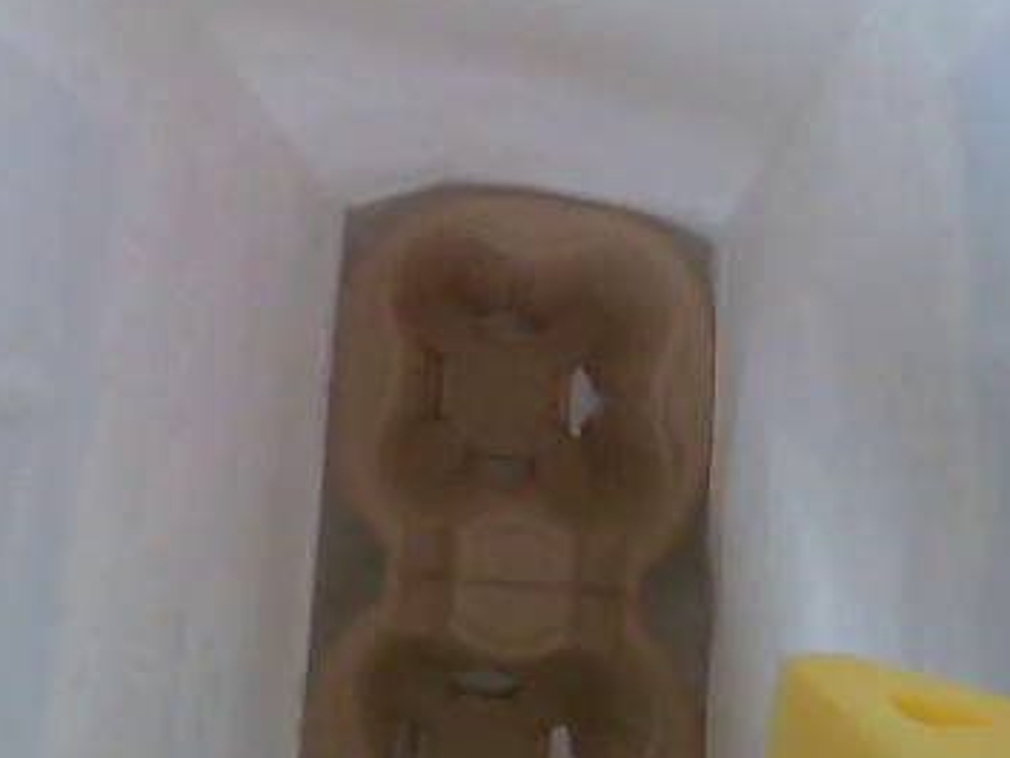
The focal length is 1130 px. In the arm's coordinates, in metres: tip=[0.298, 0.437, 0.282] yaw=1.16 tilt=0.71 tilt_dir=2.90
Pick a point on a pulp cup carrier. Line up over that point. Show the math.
Pulp cup carrier: at (510, 550)
Going straight down, the gripper lands at: (483, 598)
Offset right in the image ≈ 0.007 m
Offset up in the image ≈ 0.013 m
Image right, in the arm's axes = (cos(yaw), sin(yaw)) = (cos(1.16), sin(1.16)) = (0.399, 0.917)
Image up, in the arm's axes = (-sin(yaw), cos(yaw)) = (-0.917, 0.399)
Move = offset right × image right + offset up × image up = 0.007 × (0.399, 0.917) + 0.013 × (-0.917, 0.399) = (-0.009, 0.012) m
New position = tip + move = (0.298, 0.437) + (-0.009, 0.012) = (0.289, 0.449) m
Distance to move = √((-0.009)² + 0.012²) = 0.015 m
Lined up already (within 0.02 m)? 0.015 < 0.02, so yes
